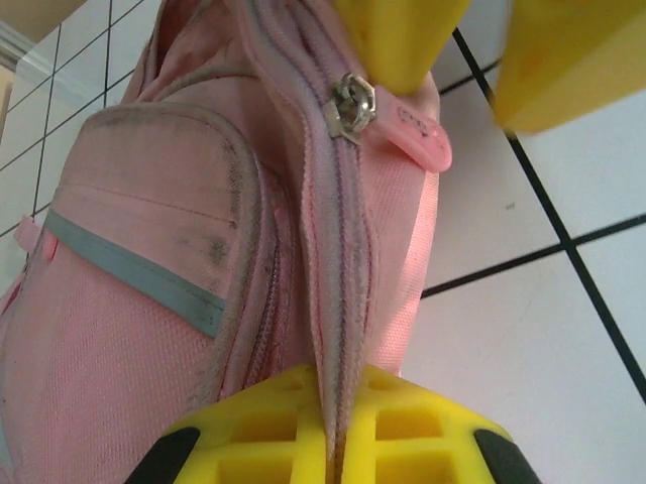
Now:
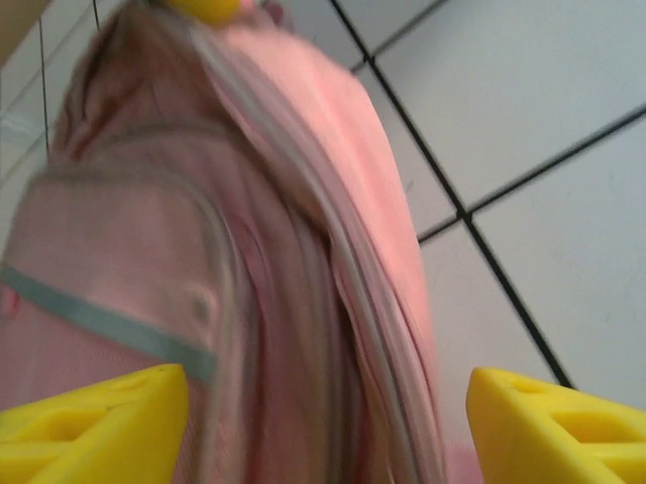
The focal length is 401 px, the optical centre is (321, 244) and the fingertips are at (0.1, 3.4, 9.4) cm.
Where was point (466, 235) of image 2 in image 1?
[567, 265]
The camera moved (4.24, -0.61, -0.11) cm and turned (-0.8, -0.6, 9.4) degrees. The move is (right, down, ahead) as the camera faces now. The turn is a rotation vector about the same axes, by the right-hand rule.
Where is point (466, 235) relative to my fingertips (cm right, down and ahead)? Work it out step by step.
Same point in image 1: (567, 265)
Lens distortion: small
Corrected for the turn = (567, 265) rotated by (0.8, 0.6, -9.4) degrees = (572, 218)
Shift in x = 572 - 466 = 106 px
Pixels from centre = 572 - 321 = 251 px
Depth = (focal length · move right - pixels from centre · move ahead) / shift = (401 · 4.24 - 251 · (-0.11)) / 106 = (1700.24 - (-27.61)) / 106 = 1727.85 / 106 = 16.3 cm
Right of the camera = (x - centre x) · depth / focal length = (466 - 321) · 16.3 / 401 = 5.9 cm
Down from the camera = (y - centre y) · depth / focal length = (235 - 244) · 16.3 / 401 = -0.4 cm
From the fingertips = (right, down, depth) - fingertips = (5.9, -0.4, 16.3) - (0.1, 3.4, 9.4) = (5.8, -3.8, 6.9) cm
If I closed now, would that point be between the fingertips? no
